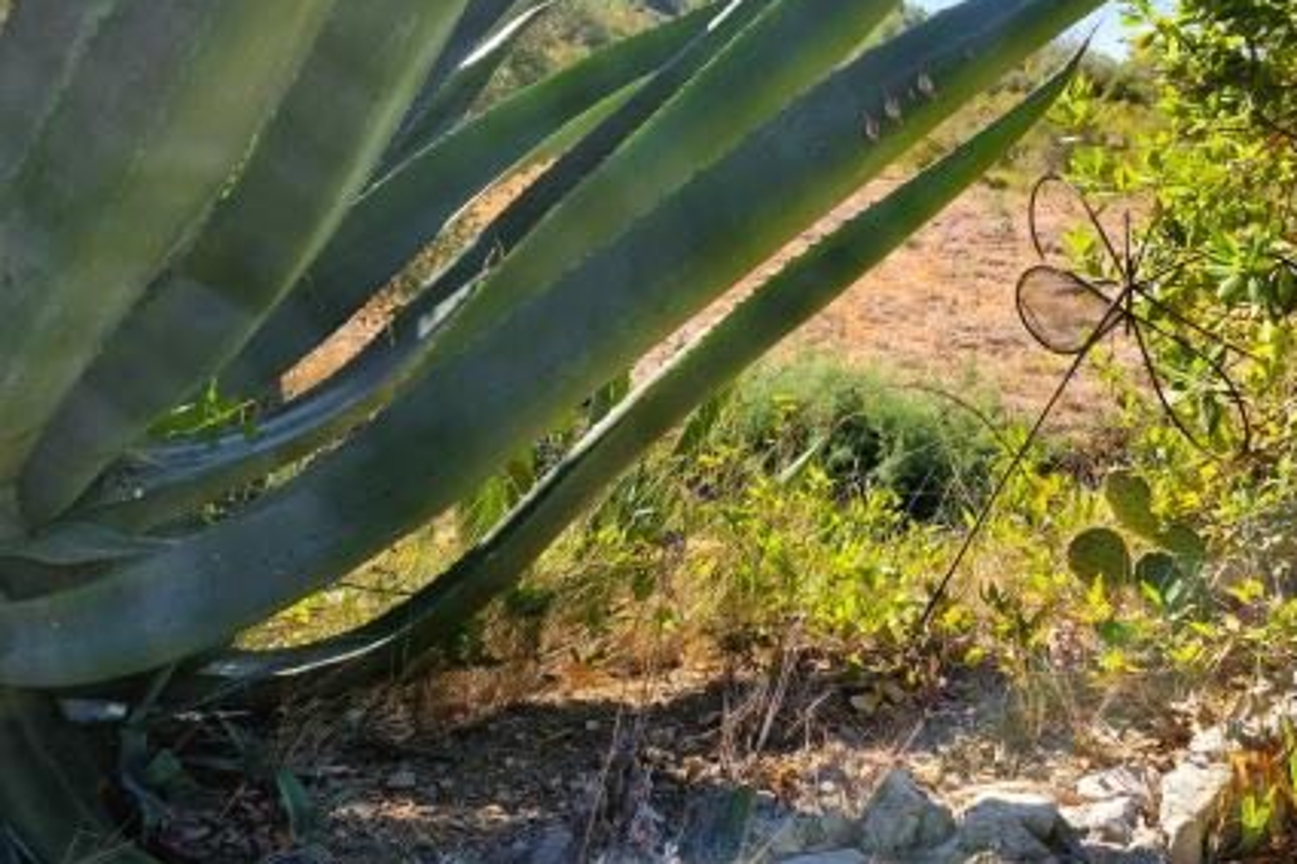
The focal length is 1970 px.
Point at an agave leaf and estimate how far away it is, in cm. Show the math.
Position in the image: (627, 432)
Edges: (212, 700), (1066, 77)
Size in pixels = √((1066 - 212)² + (700 - 77)²) = 1057 px
Actual size ≈ 120.1 cm
Depth = focal length × actual size / size in pixels = 1970 × 120.1 / 1057 = 223.8 cm
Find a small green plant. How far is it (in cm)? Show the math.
Position in the image: (1152, 532)
Edges: (1103, 496), (1197, 593)
Size in pixels = √((1197 - 1103)² + (593 - 496)²) = 135 px
Actual size ≈ 19.6 cm
Depth = focal length × actual size / size in pixels = 1970 × 19.6 / 135 = 286.0 cm
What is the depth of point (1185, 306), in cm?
318.7
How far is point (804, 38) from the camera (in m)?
2.14
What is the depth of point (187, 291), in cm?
202.6
